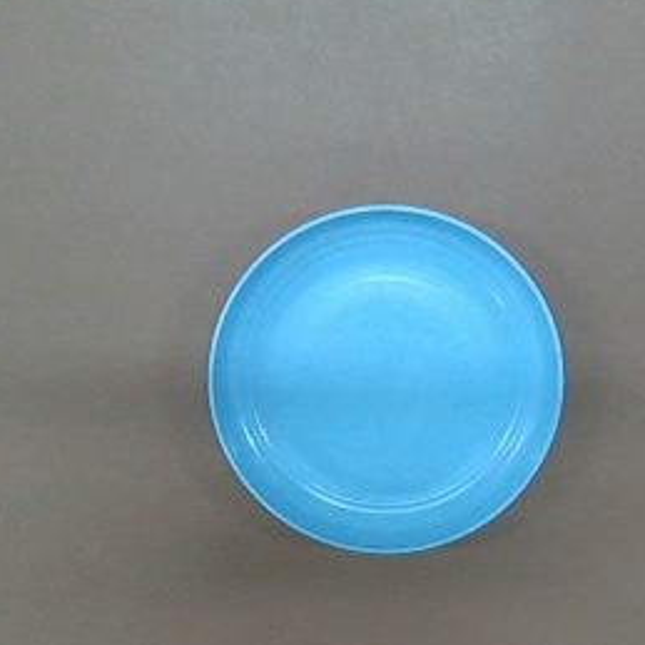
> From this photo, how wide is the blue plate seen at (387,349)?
Approx. 8 in
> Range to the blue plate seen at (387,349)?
Approx. 22 in
